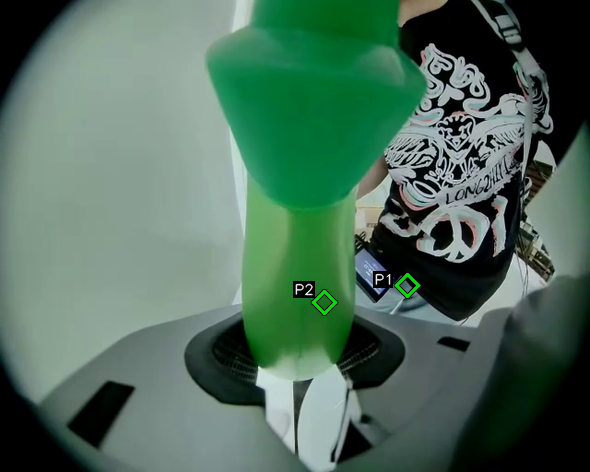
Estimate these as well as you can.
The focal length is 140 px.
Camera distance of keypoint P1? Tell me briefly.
About 0.290 metres from the camera.
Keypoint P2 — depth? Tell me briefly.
Close to 0.054 metres.
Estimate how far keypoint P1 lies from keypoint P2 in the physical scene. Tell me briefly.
Looks like 0.374 metres.
